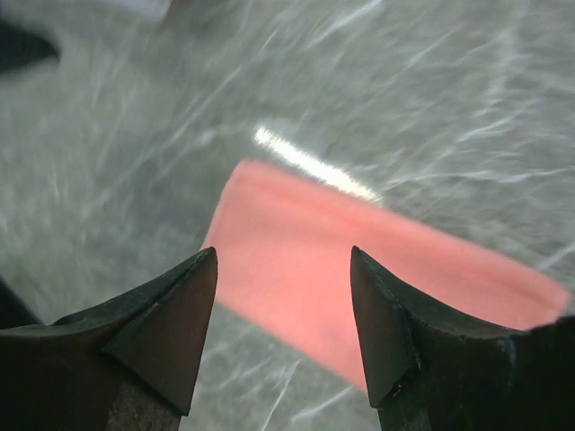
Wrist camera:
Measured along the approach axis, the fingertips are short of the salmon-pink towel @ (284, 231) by 0.10 metres.
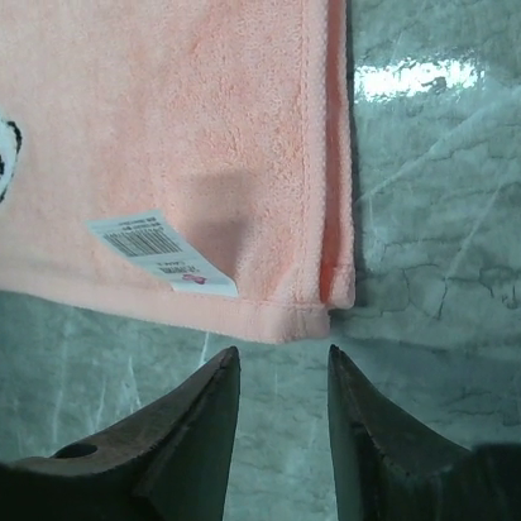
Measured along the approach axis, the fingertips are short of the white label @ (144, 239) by 0.03 metres.
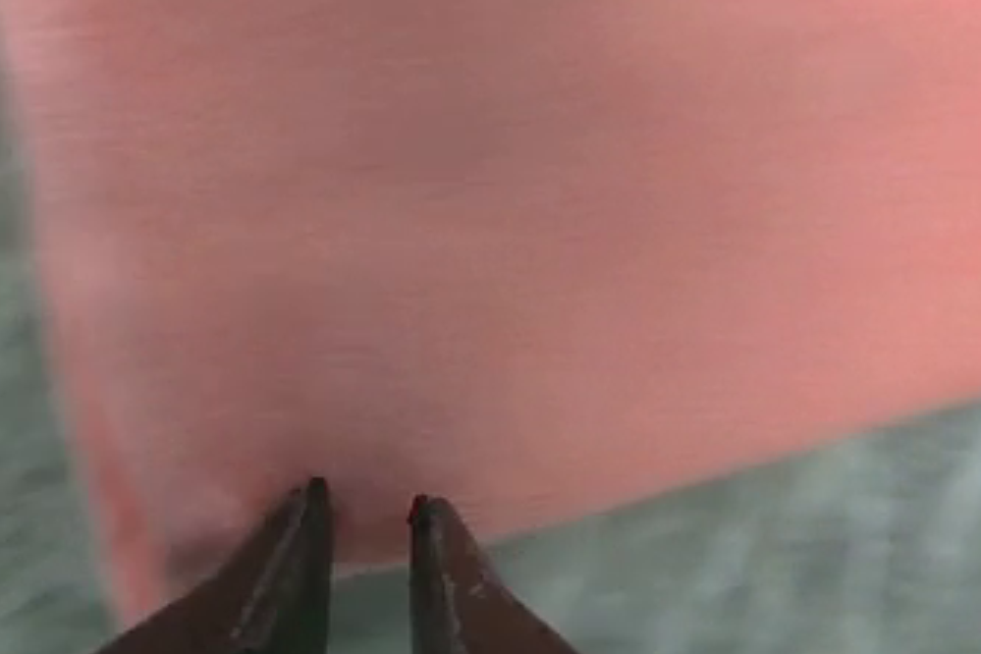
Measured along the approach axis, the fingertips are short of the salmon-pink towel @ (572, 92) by 0.04 metres.
